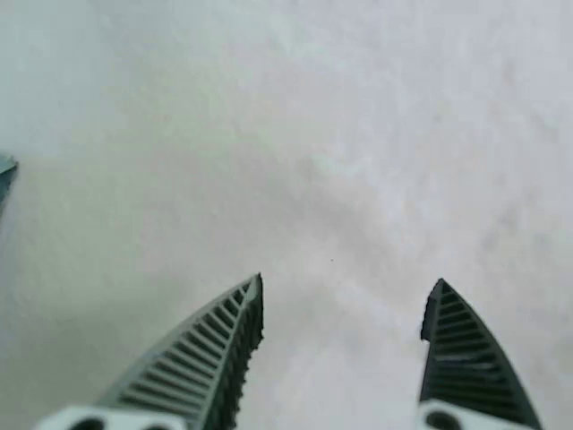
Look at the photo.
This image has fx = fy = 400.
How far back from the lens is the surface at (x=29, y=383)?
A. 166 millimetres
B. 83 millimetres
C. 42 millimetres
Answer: A.
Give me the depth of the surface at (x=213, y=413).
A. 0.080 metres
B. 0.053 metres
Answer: A.
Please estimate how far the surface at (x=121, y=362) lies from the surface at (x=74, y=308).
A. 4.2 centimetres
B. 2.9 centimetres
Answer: B.
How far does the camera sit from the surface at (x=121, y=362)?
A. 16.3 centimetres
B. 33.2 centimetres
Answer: A.
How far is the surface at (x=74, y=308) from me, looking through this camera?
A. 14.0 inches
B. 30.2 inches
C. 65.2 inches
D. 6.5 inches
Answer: D.
